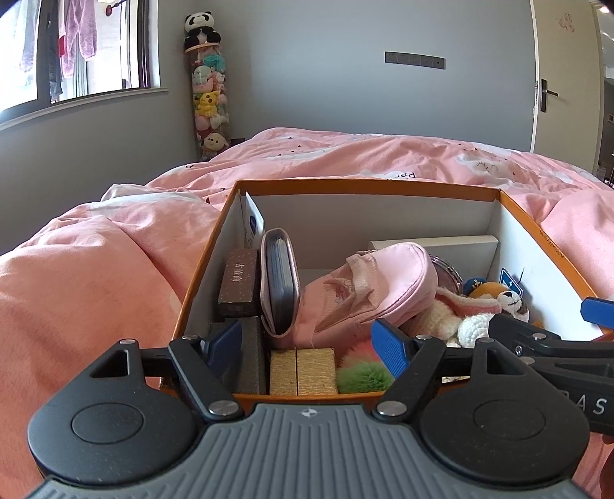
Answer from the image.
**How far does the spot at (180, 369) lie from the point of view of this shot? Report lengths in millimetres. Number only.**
74

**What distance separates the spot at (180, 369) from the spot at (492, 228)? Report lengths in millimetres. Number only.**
350

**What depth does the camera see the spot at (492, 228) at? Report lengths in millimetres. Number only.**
297

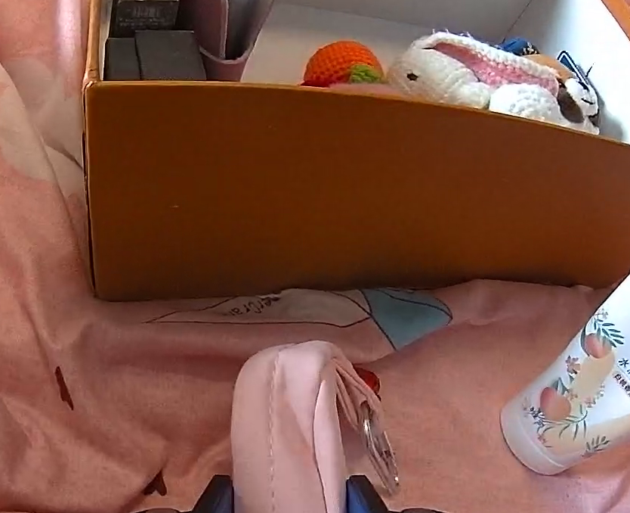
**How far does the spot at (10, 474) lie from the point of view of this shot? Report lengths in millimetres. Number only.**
154

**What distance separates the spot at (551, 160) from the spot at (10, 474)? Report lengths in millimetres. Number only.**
213

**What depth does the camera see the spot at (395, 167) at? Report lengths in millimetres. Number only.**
177

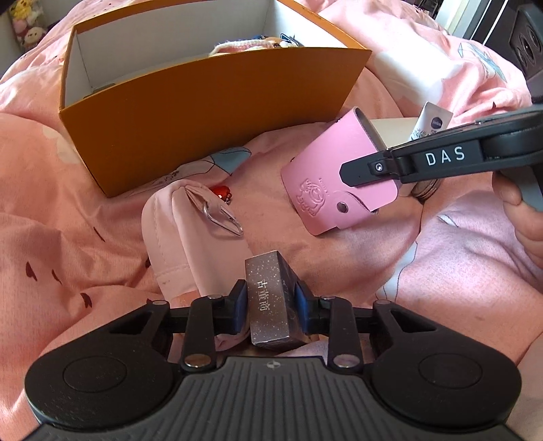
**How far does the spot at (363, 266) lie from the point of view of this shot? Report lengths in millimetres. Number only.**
221

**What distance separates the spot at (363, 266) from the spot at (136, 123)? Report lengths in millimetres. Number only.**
226

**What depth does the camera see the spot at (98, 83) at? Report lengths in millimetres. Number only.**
261

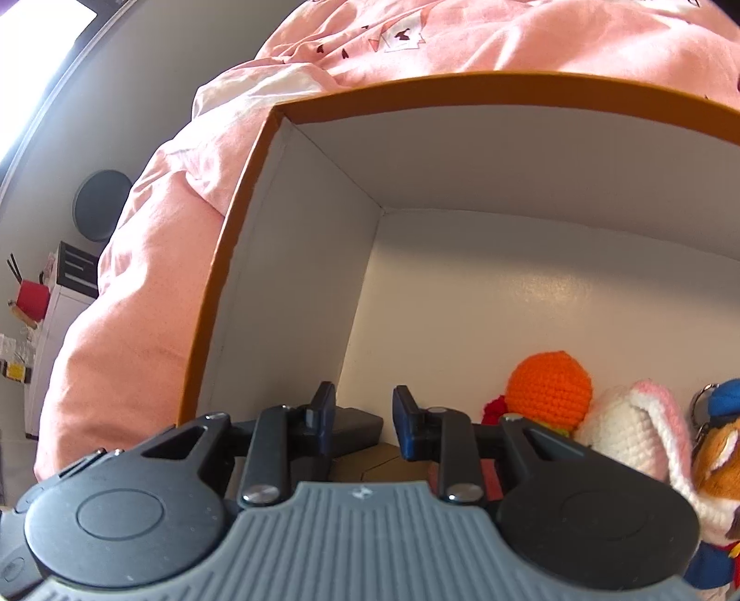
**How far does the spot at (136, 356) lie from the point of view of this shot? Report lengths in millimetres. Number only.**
195

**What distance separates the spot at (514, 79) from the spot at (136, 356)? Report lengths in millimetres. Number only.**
251

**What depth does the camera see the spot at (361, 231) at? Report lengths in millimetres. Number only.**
216

